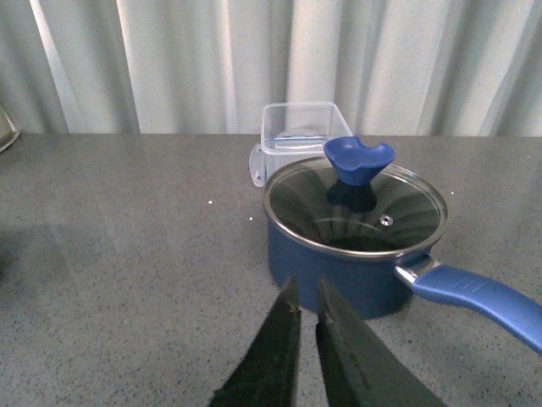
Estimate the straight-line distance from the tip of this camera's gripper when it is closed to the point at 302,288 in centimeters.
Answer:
21.2

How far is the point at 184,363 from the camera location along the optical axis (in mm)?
275

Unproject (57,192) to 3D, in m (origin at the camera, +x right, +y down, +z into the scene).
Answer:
(-0.328, -0.024, 0.512)

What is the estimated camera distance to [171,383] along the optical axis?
0.261 metres

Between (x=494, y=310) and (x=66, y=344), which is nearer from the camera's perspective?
(x=494, y=310)

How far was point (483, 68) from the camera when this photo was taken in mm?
632

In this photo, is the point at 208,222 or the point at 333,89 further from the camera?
the point at 333,89

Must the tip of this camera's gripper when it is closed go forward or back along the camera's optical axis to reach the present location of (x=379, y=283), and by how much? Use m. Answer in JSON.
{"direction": "forward", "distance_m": 0.175}

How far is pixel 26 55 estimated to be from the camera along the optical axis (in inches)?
25.39

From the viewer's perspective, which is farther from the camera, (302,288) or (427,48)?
(427,48)

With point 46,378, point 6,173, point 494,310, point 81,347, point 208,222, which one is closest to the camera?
point 494,310

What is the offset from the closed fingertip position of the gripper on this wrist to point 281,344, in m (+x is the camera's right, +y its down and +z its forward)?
(-0.006, 0.006, -0.030)

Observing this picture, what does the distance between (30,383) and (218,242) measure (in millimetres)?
214

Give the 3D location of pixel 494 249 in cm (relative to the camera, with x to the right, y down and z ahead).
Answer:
(26.7, 5.0, 40.0)

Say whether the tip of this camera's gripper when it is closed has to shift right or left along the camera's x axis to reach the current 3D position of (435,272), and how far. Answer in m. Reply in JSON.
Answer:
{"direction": "right", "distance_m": 0.115}

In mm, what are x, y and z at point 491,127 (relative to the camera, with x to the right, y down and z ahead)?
(465, -169, 706)

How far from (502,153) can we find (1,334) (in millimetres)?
778

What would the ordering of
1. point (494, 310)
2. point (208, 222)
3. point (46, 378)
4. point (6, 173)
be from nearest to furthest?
1. point (494, 310)
2. point (46, 378)
3. point (208, 222)
4. point (6, 173)

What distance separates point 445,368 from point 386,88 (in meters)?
0.524

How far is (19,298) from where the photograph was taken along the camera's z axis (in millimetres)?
334

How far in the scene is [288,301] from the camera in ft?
0.280

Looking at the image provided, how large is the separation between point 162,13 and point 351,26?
336 millimetres

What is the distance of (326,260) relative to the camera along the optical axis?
10.59 inches

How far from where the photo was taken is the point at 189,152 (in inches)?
24.71

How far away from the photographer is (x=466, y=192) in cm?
51.2

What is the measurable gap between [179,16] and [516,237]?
2.080ft

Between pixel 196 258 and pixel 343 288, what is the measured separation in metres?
0.178
